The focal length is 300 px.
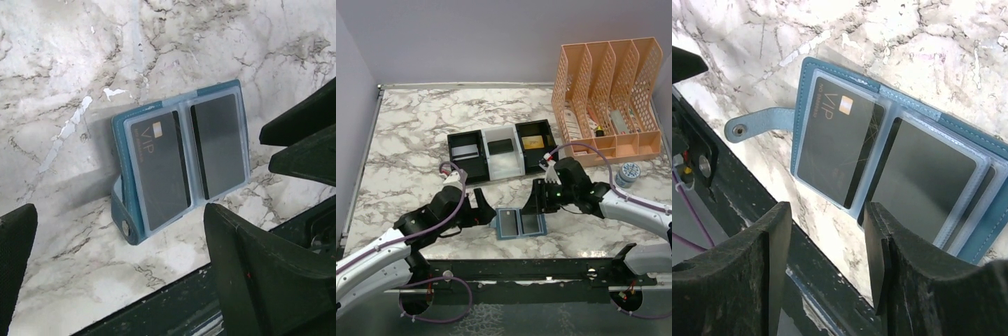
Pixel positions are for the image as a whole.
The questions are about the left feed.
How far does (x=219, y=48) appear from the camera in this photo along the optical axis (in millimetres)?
286

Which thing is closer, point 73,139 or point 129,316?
point 73,139

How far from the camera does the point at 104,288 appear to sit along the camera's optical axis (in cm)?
23.7

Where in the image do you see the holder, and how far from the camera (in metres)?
(185, 164), 0.261 metres

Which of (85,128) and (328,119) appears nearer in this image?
(85,128)

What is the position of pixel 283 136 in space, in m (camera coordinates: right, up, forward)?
(0.088, 0.024, 0.243)

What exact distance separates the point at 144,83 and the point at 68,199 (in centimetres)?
10.7

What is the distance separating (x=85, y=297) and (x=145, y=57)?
0.192 metres

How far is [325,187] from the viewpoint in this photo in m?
0.446

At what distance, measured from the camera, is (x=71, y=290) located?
220mm

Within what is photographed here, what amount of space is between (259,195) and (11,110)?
27.2 centimetres

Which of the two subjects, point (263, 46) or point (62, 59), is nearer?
point (62, 59)

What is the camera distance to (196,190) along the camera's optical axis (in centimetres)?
27.3

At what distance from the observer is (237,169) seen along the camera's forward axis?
296 mm

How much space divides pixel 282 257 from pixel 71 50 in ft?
0.598

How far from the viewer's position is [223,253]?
122 mm

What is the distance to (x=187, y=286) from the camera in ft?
0.978

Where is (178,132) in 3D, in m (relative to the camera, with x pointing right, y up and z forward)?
(0.008, 0.029, 0.252)
